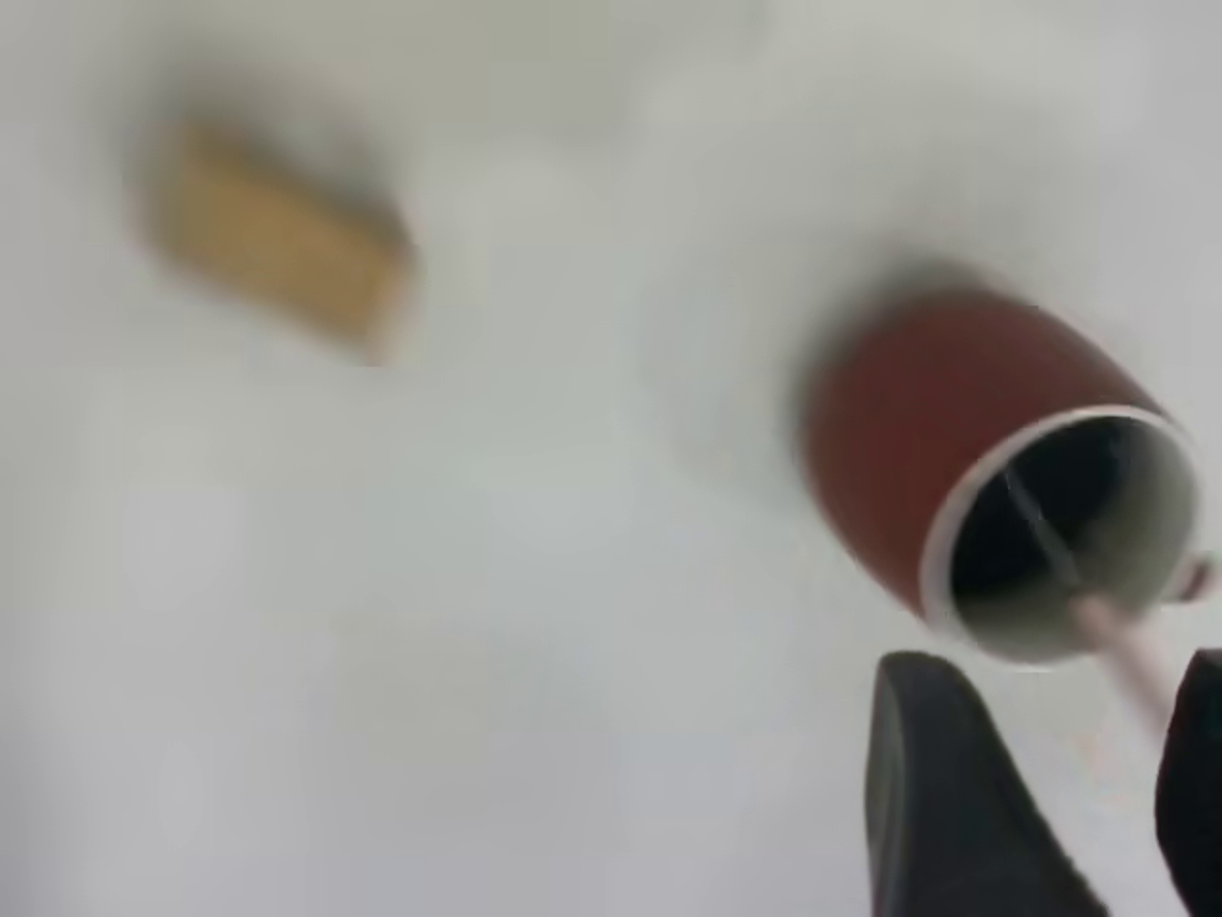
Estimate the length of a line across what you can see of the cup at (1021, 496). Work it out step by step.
Physical size ≈ 12.2 cm
Endpoints: (853, 335), (1143, 612)
Size in the image = √((1143 - 853)² + (612 - 335)²) = 401 px
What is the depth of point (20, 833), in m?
0.40
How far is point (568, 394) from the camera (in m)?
0.38
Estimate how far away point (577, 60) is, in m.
0.33
